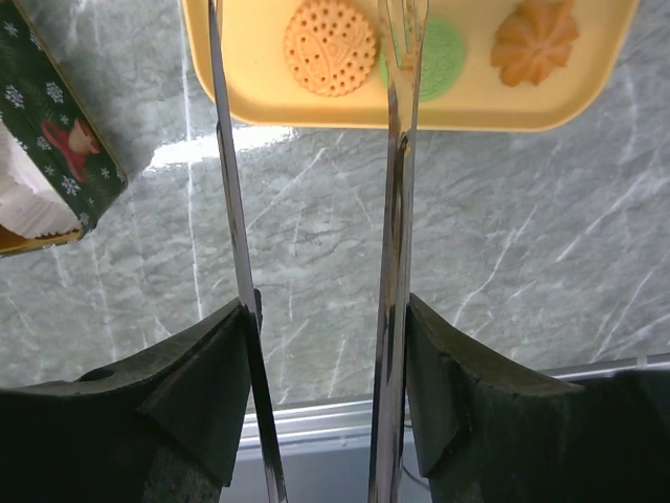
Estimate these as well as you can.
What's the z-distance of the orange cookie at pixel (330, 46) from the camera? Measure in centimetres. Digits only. 21.0
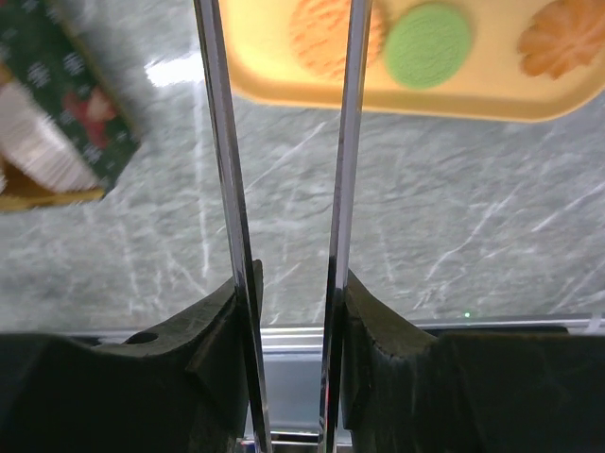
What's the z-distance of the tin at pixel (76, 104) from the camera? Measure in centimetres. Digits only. 21.4
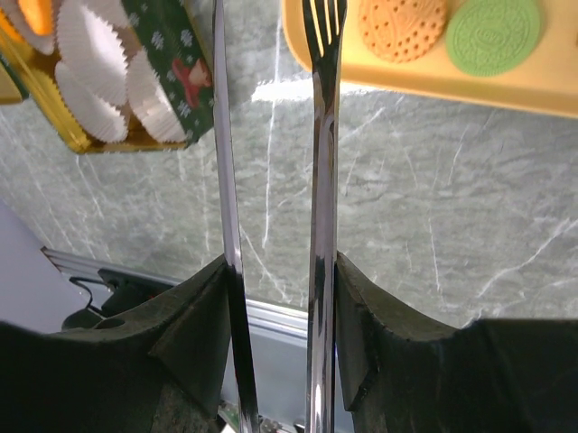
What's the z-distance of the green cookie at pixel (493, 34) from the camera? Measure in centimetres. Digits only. 18.4
